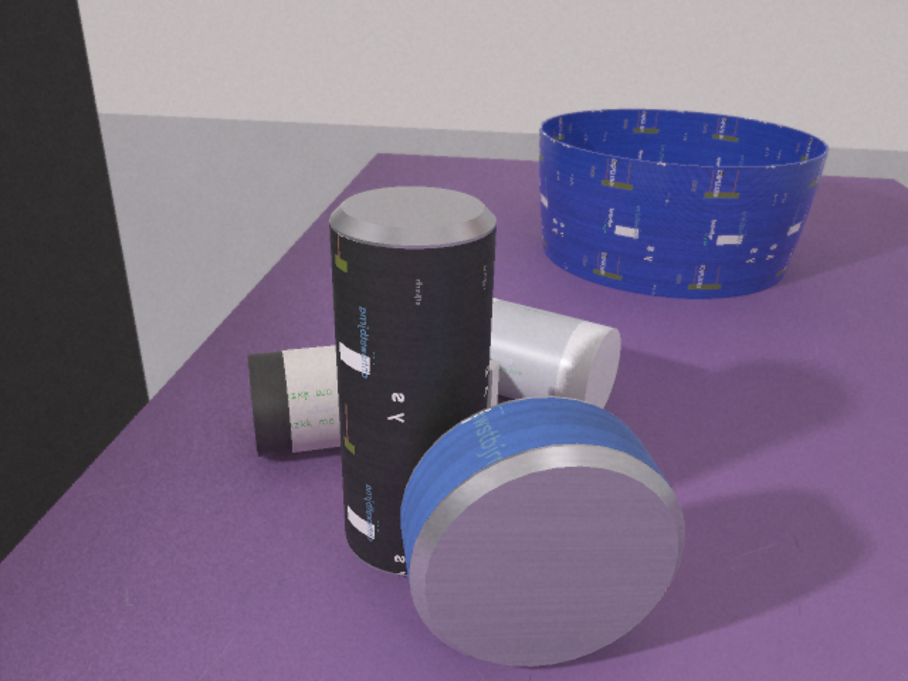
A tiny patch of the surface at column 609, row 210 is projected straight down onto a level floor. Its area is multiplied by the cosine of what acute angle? 85 degrees
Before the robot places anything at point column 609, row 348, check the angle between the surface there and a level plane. 90 degrees
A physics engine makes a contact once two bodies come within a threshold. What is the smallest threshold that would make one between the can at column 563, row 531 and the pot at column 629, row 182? 275 millimetres
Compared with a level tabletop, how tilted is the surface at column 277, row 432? 87 degrees
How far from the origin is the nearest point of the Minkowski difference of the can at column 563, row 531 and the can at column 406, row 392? 9 millimetres
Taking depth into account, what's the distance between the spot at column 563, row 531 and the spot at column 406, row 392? 65 millimetres
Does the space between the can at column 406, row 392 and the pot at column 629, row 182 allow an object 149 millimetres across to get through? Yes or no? Yes
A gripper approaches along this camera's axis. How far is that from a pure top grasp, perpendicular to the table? 63 degrees
